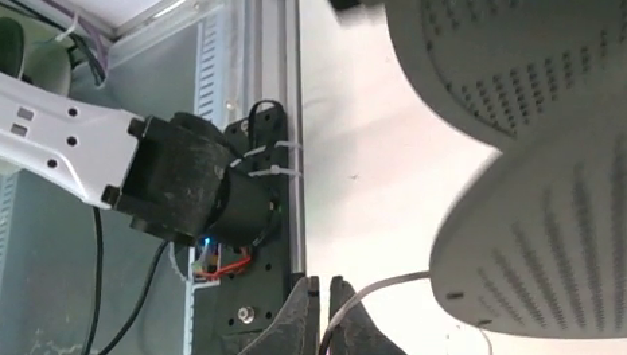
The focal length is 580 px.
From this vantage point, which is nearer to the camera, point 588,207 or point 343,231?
point 588,207

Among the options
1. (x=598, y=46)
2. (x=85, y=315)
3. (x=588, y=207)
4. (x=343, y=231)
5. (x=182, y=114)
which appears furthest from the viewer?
(x=85, y=315)

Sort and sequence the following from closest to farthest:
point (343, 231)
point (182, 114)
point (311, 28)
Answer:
point (182, 114) → point (343, 231) → point (311, 28)

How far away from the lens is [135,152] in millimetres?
388

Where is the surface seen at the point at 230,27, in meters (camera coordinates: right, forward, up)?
(-0.086, 0.624, 0.156)

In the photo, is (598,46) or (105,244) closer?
(598,46)

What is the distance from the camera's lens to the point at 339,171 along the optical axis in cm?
48.2

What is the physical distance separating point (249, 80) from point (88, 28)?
27.9cm

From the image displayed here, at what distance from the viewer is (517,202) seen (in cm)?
8.0

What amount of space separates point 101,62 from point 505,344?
0.60 m

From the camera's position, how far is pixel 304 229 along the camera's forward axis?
0.49m

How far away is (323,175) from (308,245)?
0.06 m

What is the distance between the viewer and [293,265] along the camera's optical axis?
0.47 metres

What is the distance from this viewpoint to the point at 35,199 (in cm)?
74.7

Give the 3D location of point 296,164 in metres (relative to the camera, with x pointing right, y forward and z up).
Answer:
(-0.014, 0.510, 0.010)

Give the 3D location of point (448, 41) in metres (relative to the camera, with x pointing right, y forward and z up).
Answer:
(0.033, 0.141, 0.033)

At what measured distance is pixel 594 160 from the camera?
0.234 feet

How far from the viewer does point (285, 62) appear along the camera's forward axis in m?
0.56

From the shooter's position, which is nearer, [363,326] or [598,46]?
[363,326]

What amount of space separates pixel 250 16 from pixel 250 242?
0.831ft

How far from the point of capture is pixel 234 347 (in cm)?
47.4

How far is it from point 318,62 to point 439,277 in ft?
1.48

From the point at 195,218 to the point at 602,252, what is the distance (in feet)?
1.12
